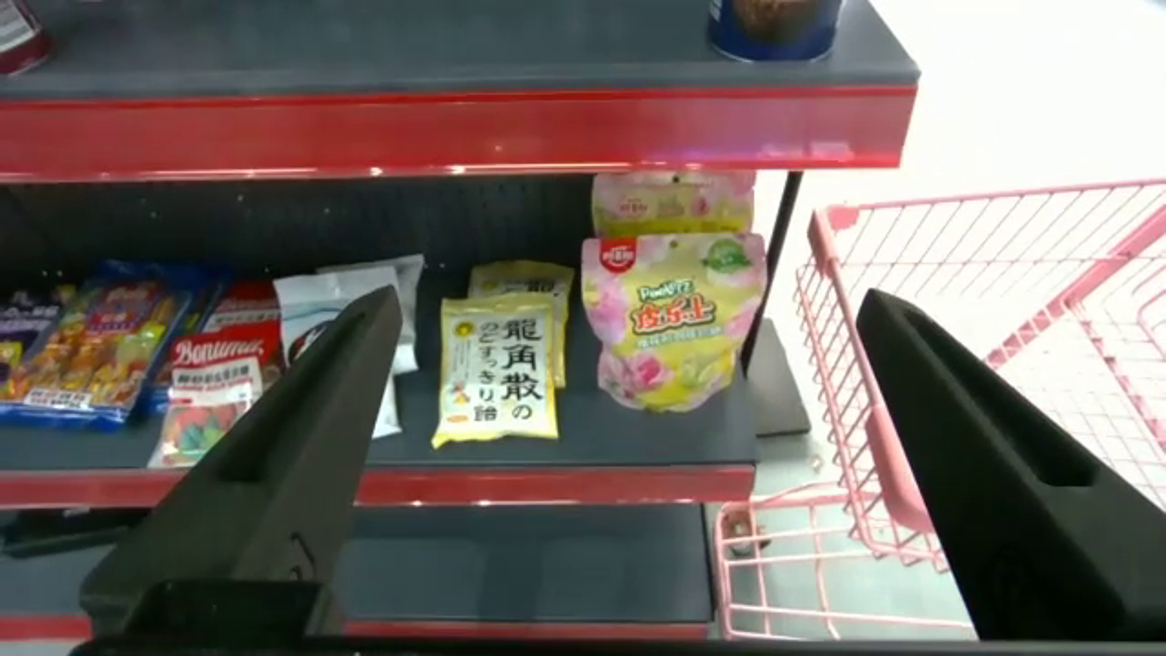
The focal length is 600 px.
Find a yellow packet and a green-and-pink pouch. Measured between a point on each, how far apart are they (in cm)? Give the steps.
Yellow packet: at (503, 374), depth: about 66.5 cm
Green-and-pink pouch: at (671, 321), depth: about 58.1 cm
Gap in the image plane: about 18.4 cm
Depth gap = 66.5 - 58.1 = 8.4 cm
Straight-line distance = sqrt(gap in the image plane^2 + depth gap^2) = sqrt(18.4^2 + 8.4^2) = 20.2 cm
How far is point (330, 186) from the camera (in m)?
0.699
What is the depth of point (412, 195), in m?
0.701
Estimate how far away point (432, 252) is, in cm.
75.6
